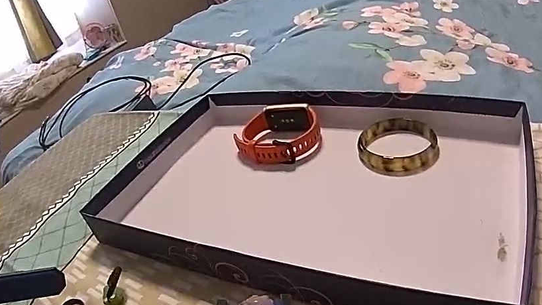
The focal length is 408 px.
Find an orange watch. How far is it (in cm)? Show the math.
Position in the image: (281, 145)
Opposite edges: (234, 141), (320, 130)
Size in the image = √((320 - 234)² + (141 - 130)²) = 87 px
Real size ≈ 7.1 cm
Distance = focal length · real size / size in the image = 408 · 7.1 / 87 = 33.3 cm
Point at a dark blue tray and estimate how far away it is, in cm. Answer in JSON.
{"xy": [313, 276], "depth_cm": 19.3}
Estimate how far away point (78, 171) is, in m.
0.429
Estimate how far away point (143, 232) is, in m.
0.256
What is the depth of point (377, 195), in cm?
26.1
